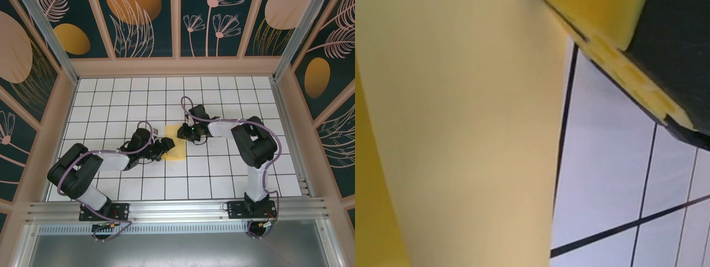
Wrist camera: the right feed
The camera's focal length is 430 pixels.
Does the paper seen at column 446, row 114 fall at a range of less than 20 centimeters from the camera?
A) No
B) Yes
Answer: B)
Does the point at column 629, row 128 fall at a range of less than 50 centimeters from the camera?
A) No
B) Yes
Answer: B)
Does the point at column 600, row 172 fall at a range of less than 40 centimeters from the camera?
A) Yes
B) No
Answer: A)
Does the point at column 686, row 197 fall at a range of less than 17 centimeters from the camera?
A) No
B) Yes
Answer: A)
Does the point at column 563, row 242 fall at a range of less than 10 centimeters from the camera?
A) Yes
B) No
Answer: B)
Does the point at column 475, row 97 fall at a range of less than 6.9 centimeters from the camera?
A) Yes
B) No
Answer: B)
